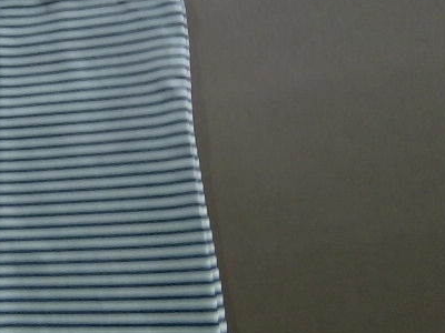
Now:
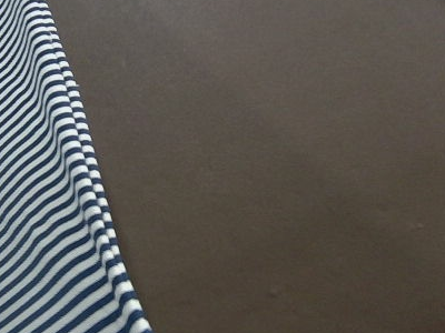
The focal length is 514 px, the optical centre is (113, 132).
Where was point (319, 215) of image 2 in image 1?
out of view
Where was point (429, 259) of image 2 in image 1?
out of view
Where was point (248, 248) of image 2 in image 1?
out of view
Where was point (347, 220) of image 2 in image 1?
out of view
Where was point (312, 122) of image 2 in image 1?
out of view
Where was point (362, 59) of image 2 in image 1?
out of view
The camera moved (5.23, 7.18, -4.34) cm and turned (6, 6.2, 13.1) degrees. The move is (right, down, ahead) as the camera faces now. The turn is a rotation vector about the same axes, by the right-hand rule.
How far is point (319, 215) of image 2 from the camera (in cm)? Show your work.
Match in image 1: out of view, so can't triangulate
Depth: about 25.7 cm
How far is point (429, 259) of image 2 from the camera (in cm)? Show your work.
Match in image 1: out of view, so can't triangulate
Depth: about 24.3 cm
